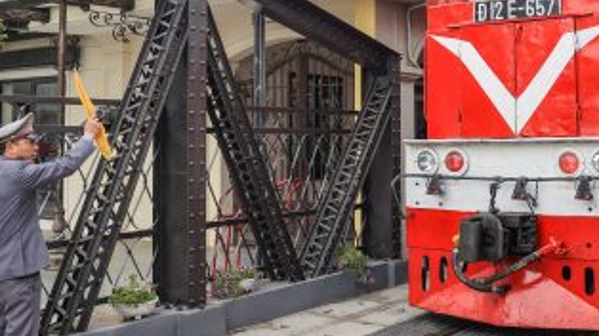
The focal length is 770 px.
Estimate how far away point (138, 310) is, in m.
6.000
